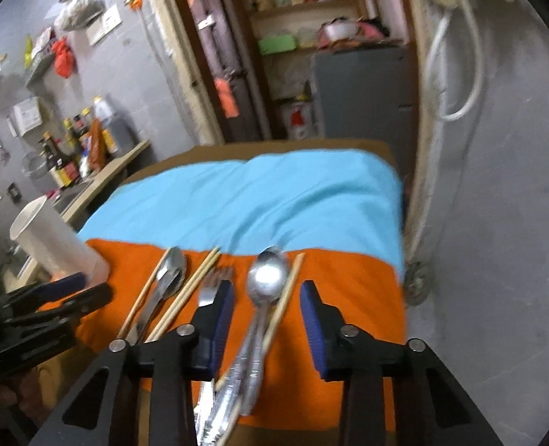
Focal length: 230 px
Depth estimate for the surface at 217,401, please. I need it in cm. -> Close to 11.9 cm.
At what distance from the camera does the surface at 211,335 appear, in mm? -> The surface at 211,335 sits about 77 mm away.
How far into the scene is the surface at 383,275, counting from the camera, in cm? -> It's 18.9 cm away.
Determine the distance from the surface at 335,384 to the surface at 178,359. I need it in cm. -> Just about 11.6 cm.
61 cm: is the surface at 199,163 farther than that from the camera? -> Nope.
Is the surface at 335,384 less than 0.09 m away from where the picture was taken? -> Nope.
